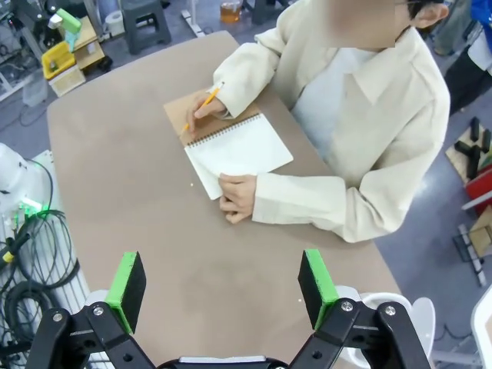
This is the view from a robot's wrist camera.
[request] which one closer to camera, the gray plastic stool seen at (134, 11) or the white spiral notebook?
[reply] The nearer one is the white spiral notebook.
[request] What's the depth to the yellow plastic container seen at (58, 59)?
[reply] 1.553 meters from the camera.
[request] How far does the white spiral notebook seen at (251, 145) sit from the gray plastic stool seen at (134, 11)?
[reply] Roughly 1.593 meters.
